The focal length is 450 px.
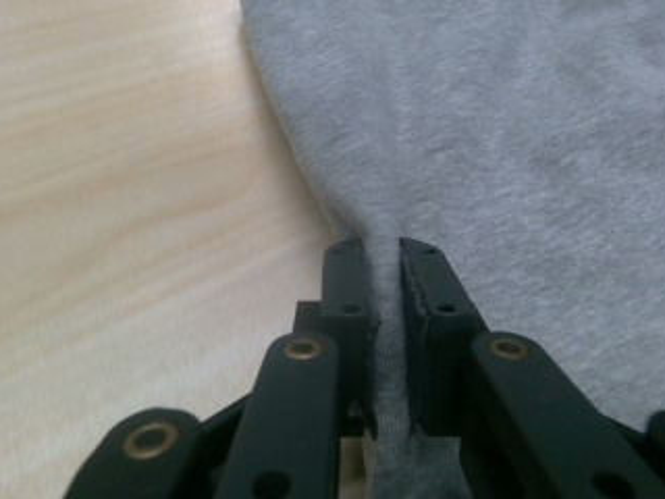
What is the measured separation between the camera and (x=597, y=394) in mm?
95

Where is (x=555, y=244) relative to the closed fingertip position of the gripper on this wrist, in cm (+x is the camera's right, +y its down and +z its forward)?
(4.7, -0.9, 0.3)

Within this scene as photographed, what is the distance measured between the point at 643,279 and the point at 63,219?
15.3 centimetres

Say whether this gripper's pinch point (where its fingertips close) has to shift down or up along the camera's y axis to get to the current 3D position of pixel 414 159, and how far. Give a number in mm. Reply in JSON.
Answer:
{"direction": "up", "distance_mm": 33}

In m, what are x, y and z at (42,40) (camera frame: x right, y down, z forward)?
(-0.096, -0.069, 0.149)

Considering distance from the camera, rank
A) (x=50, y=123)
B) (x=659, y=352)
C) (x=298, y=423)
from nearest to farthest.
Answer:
(x=298, y=423) → (x=659, y=352) → (x=50, y=123)

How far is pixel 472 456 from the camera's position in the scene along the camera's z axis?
0.236 ft

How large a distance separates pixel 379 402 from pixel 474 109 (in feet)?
0.339

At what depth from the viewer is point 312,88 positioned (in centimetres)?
12.2

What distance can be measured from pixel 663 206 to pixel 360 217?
0.098 metres

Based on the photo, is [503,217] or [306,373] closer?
[306,373]

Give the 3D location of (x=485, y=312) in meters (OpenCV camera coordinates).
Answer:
(0.034, 0.014, 0.101)

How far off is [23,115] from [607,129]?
0.604 feet

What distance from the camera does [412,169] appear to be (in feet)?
0.410

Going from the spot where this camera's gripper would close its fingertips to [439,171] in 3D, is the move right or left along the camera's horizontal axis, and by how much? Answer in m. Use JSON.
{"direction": "right", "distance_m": 0.019}

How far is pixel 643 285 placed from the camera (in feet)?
0.369

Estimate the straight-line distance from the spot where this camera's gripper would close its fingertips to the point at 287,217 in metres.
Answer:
0.032

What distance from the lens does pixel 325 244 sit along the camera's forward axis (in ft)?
0.384

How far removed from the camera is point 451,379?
76 mm

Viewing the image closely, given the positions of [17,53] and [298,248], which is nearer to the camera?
[298,248]

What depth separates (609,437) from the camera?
52mm

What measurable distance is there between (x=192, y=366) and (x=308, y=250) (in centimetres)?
4.1

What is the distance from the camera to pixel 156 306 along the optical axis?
113mm

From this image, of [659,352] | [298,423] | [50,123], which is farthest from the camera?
[50,123]

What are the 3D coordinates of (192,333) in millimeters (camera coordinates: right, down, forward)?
(-34, 21, 111)

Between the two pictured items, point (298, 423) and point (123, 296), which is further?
point (123, 296)

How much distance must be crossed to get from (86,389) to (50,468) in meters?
0.017
